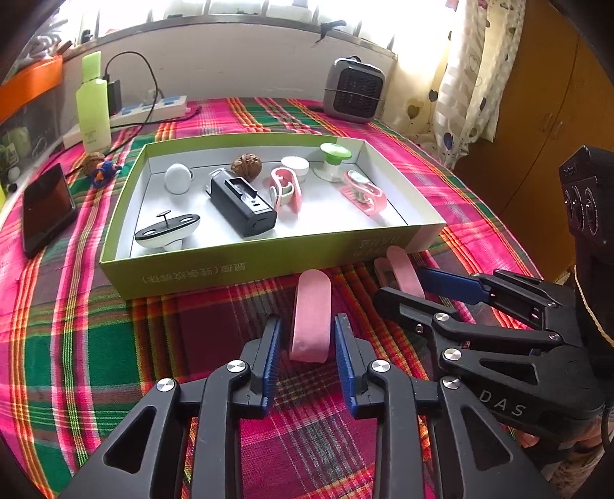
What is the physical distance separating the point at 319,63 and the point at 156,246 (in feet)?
2.125

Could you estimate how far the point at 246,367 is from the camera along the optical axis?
78 millimetres

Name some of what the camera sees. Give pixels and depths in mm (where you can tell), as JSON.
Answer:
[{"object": "phone", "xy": [45, 207]}, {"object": "walnut", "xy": [246, 164], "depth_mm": 186}, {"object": "green box", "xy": [268, 265], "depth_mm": 133}, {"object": "small heater", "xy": [353, 90], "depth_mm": 362}, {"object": "green bottle", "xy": [91, 111]}]

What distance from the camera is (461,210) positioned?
0.274 meters

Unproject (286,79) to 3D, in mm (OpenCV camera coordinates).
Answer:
(-55, -477, 486)

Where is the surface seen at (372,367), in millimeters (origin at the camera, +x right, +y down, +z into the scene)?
(24, 38, 77)

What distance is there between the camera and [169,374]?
0.097 metres

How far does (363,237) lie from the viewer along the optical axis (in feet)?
0.468

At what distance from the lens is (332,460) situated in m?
0.086

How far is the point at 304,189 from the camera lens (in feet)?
0.701

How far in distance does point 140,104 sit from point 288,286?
1.476 ft

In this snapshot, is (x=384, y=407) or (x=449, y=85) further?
(x=449, y=85)

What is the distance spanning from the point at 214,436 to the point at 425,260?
19.8 centimetres

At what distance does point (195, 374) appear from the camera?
0.101m

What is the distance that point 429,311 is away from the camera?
108mm

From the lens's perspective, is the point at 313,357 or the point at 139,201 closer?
the point at 313,357

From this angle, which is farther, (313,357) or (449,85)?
(449,85)

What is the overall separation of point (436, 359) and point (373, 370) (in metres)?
0.028
